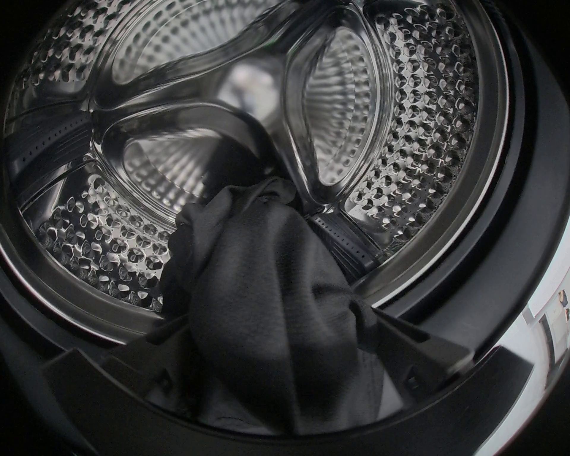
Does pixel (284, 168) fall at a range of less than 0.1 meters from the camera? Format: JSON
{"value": false}
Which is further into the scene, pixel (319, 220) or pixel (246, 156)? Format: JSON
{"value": "pixel (319, 220)"}
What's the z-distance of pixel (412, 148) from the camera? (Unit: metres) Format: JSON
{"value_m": 0.183}
